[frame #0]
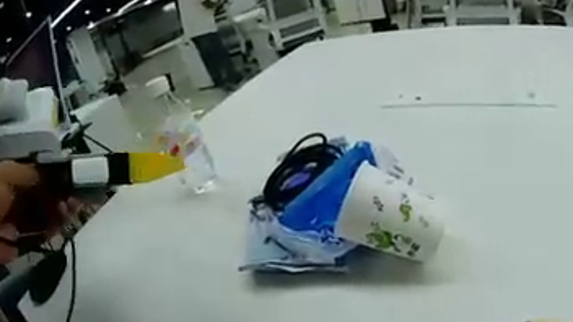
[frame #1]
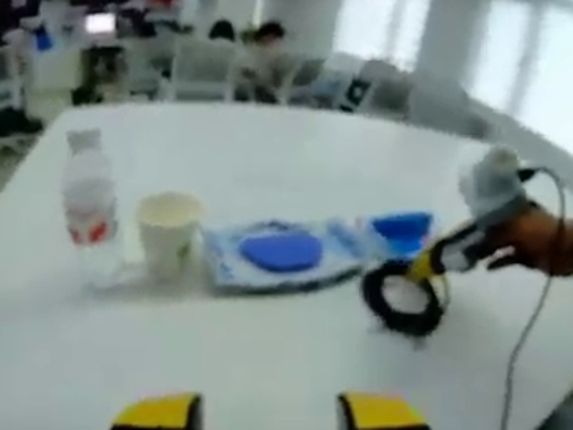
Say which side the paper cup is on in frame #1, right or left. Left
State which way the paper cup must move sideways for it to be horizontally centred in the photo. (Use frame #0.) Left
